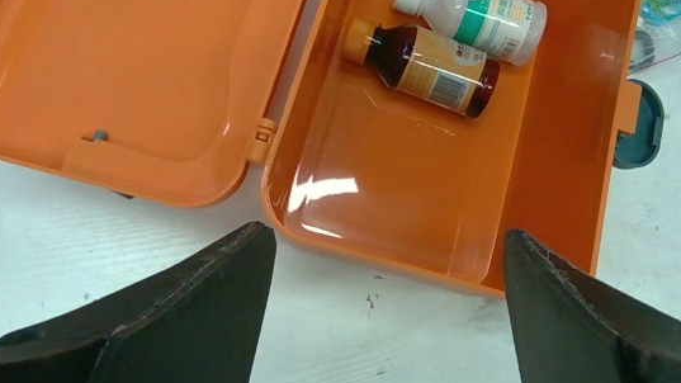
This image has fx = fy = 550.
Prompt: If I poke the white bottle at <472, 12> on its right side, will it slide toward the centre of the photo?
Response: Yes.

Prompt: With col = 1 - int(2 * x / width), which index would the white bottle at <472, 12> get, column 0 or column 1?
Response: Column 0.

